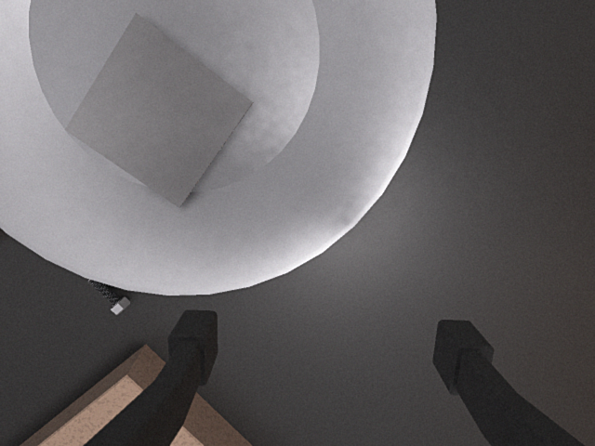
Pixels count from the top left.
Estimate, in the real 3D scene, the distance from the bolt near 111,296 to the spot at 524,341. I need it in centimetres. Roughly is fine.
Answer: 24 centimetres
Could you tell me how far apart the plate near 267,173 and the tile near 158,111 really are? I need it in centimetres. Roughly is fine.
Answer: 6 centimetres
If I'm looking through this camera, how far away is the spot at 518,284? I need it in centimetres. Roughly is fine.
Answer: 23 centimetres
How far is the tile near 158,111 from where the picture was taken? I need it in centimetres. Roughly is fine.
Answer: 19 centimetres
Give me the range from the camera to the spot at 524,341. I need it in centimetres. Roughly is fine.
Answer: 23 centimetres
How long would a straight line from the spot at 191,276 to the spot at 164,158 be? I need it in centimetres. Roughly is fine.
Answer: 6 centimetres
Estimate the camera's range to the spot at 313,253. I need it in centimetres. Roughly is fine.
Answer: 20 centimetres
